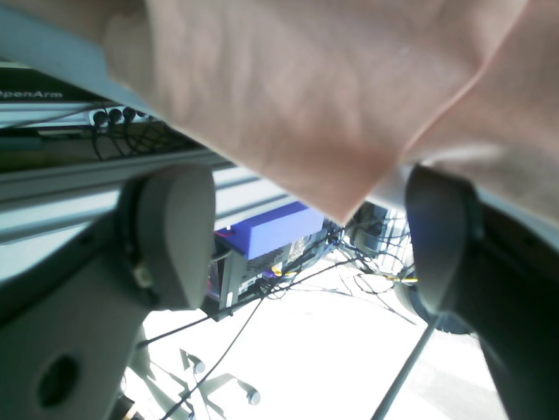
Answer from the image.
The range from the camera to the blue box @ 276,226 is 39.6 cm.
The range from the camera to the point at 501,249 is 6.4 cm.
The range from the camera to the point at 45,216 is 22.7 cm.
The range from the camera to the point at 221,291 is 69.0 cm.
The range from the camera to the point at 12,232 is 21.6 cm.
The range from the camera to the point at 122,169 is 28.1 cm.
